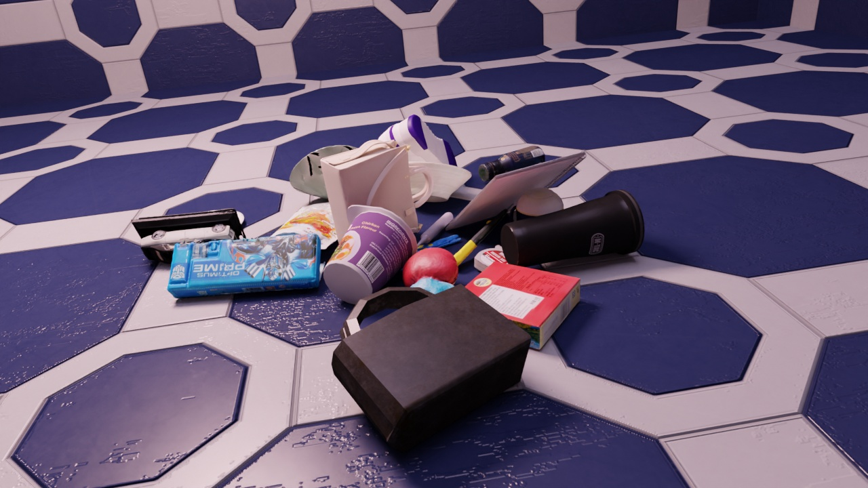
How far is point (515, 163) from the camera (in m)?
1.362
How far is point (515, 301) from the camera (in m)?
0.868
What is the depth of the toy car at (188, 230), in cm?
115.2
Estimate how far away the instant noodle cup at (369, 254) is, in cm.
97.7
